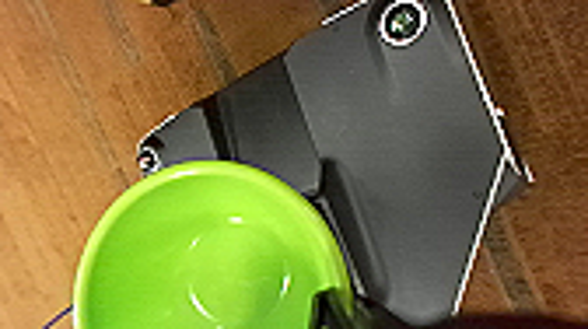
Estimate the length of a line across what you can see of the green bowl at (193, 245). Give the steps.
True size ≈ 11.8 cm
Opposite edges: (85, 245), (337, 245)
Size in pixels = 337 - 85 = 252 px
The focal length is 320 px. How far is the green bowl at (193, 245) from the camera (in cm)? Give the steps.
Depth = focal length · true size / size in pixels = 320 · 11.8 / 252 = 15.0 cm
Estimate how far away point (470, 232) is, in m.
0.391
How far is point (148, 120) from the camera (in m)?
1.032
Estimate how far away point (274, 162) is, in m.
0.551
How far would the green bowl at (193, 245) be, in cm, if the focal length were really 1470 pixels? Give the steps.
Depth = focal length · true size / size in pixels = 1470 · 11.8 / 252 = 68.8 cm
